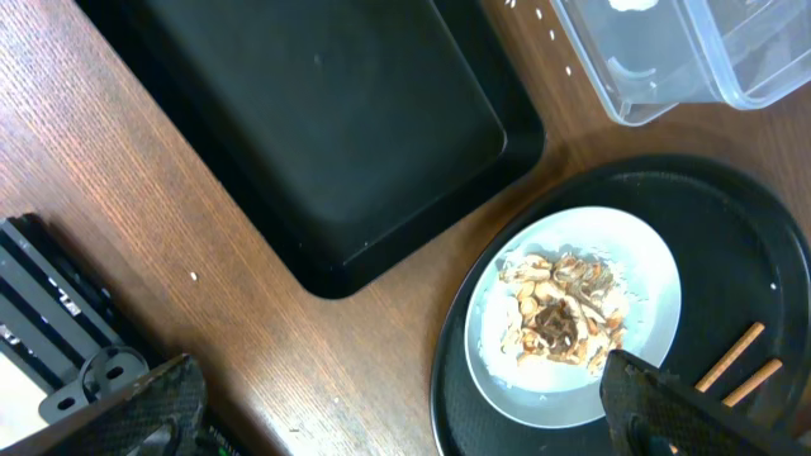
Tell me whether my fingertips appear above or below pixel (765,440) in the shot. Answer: above
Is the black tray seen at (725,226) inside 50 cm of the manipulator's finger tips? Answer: yes
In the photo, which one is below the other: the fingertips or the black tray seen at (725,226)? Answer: the fingertips
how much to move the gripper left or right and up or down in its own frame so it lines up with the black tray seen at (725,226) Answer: right by 27.8 cm; down by 8.2 cm
